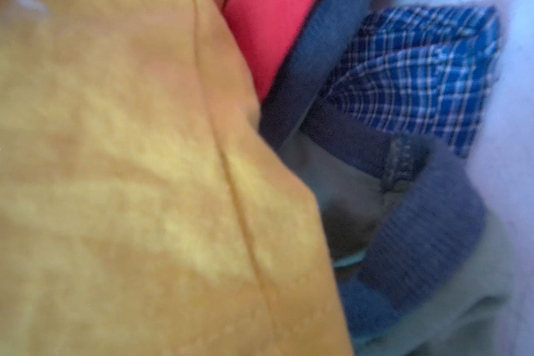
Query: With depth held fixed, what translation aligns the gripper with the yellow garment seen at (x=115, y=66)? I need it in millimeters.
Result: left 40, then up 85
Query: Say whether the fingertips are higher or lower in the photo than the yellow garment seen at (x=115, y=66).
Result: lower
